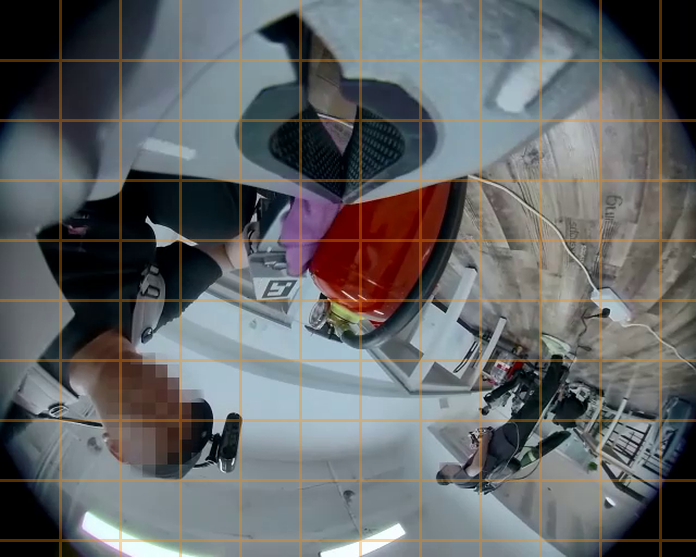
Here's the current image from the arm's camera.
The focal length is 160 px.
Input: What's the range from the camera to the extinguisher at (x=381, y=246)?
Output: 0.14 m
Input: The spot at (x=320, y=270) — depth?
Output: 0.15 m
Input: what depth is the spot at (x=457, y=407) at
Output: 3.02 m
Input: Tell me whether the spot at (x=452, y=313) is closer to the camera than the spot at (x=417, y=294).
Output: No
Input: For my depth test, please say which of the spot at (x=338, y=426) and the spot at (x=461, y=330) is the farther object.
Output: The spot at (x=461, y=330)
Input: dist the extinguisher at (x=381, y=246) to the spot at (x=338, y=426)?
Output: 2.52 m
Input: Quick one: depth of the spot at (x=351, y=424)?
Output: 1.83 m
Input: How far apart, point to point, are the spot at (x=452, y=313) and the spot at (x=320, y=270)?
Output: 0.84 m
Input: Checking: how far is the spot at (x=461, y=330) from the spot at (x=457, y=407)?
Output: 2.39 m
